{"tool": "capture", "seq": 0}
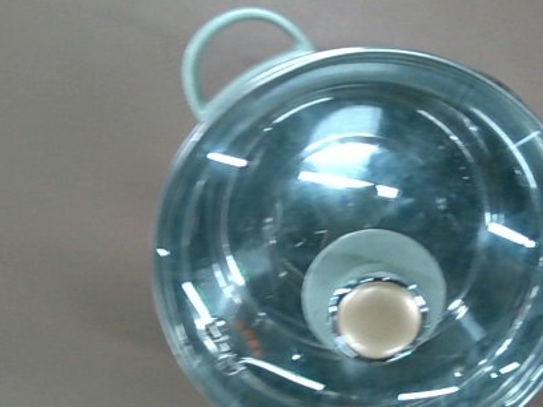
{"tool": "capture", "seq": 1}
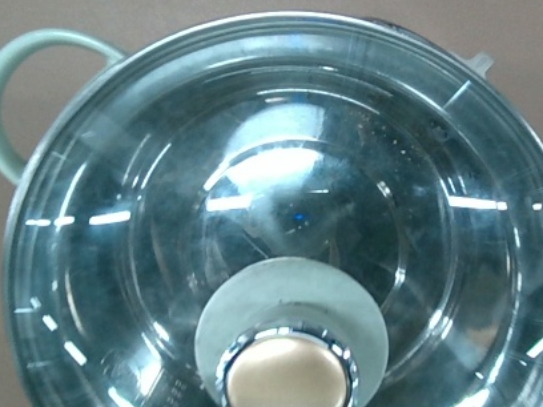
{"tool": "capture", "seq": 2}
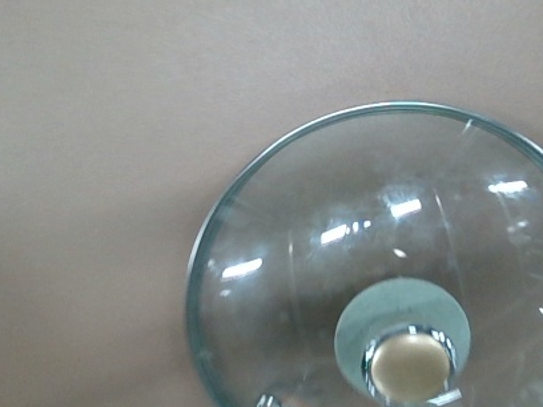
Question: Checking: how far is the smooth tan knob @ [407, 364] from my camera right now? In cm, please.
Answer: around 22.8 cm

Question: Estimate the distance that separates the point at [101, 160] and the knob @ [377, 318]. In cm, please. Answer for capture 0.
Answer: around 27.5 cm

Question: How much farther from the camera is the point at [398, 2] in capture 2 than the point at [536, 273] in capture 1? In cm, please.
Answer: 3.5 cm

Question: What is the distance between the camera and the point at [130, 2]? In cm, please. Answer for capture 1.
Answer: around 33.0 cm

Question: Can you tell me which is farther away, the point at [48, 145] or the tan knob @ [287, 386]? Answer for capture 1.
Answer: the point at [48, 145]

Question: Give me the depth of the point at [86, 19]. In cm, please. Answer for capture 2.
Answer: around 27.7 cm

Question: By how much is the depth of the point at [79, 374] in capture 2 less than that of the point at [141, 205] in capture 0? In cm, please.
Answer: 10.9 cm

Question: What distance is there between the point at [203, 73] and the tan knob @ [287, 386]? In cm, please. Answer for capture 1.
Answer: around 12.6 cm

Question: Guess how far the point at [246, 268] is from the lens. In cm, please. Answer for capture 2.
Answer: around 29.2 cm

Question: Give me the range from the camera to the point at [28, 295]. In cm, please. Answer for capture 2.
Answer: around 30.9 cm

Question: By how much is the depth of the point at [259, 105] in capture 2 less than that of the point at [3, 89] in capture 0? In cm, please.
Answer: 13.8 cm

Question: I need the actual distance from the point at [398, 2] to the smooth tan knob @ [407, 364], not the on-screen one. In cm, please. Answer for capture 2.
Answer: around 17.8 cm

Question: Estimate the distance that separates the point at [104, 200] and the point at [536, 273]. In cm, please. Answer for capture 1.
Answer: around 20.1 cm

